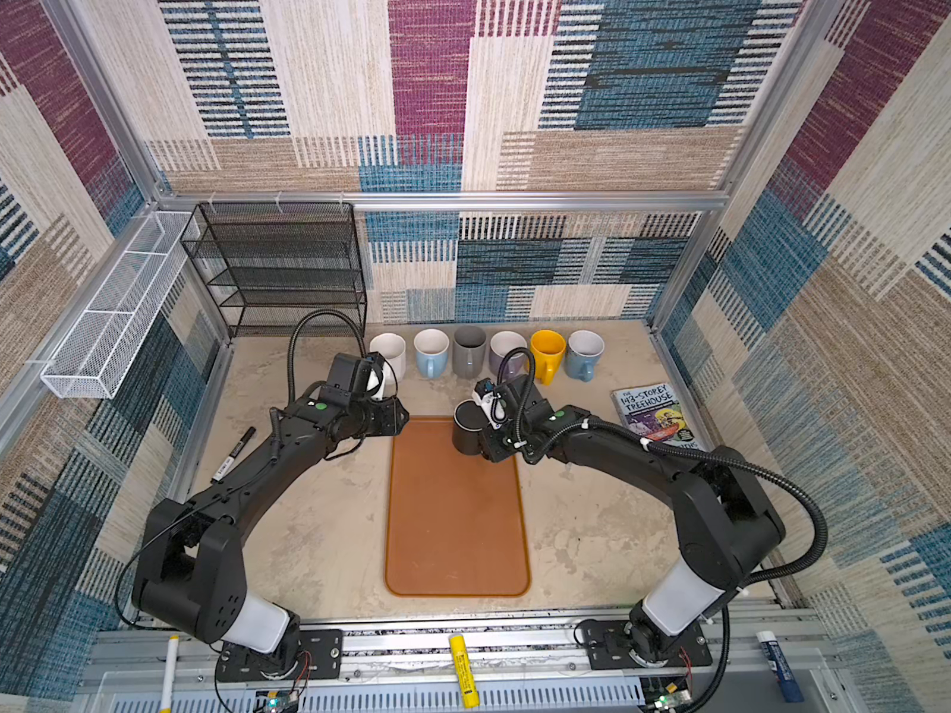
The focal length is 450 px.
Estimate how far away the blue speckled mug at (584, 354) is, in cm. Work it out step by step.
Opposite edges: (577, 378), (590, 329)
True size: about 11.9 cm
Apparent size = sqrt((590 - 577)^2 + (378 - 329)^2) = 51 px
Distance from the camera = focal length * true size / apparent size = 450 * 11.9 / 51 = 105.0 cm
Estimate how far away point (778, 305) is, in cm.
84.4
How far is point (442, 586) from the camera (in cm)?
81.4
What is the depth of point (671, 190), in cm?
97.4
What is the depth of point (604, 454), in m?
0.591
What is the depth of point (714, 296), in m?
1.033
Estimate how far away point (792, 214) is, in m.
0.806
